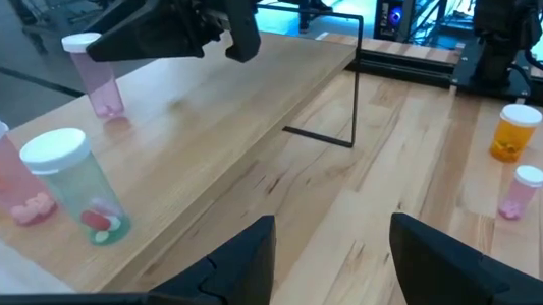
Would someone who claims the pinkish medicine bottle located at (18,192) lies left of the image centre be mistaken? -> no
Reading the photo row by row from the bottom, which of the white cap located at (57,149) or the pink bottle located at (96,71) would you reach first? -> the white cap
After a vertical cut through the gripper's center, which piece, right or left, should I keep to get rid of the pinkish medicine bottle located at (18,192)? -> right
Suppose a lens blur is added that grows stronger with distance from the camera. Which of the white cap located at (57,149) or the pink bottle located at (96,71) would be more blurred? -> the pink bottle
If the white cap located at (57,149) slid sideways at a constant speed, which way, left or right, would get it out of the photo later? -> right
